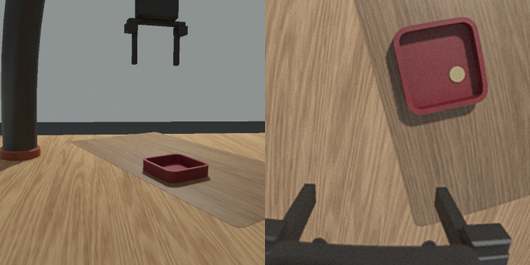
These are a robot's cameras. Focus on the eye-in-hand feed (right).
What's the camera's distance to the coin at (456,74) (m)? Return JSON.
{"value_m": 0.334}

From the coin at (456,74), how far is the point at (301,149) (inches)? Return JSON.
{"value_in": 8.6}

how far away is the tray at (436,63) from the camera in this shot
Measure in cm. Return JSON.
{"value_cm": 33.1}

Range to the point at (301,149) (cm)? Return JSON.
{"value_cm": 35.4}

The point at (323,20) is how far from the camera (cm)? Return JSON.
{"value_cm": 31.2}

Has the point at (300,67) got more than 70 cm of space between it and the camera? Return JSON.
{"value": false}

